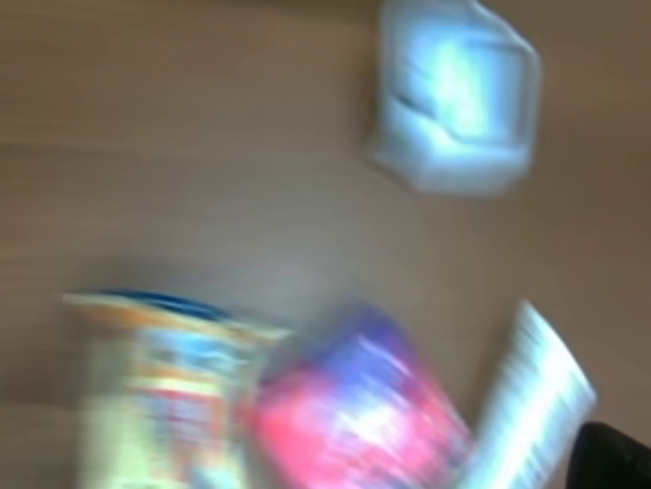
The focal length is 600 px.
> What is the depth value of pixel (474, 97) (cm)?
Maybe 50.8 centimeters.
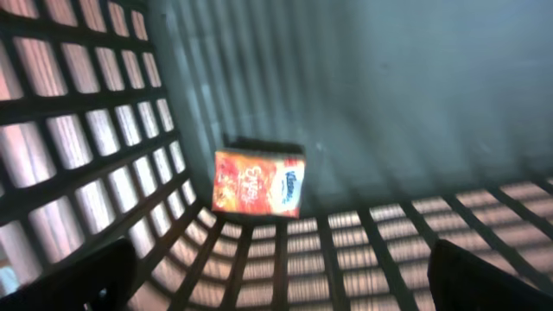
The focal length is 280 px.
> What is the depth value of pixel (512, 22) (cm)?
Maybe 21.5 centimeters.
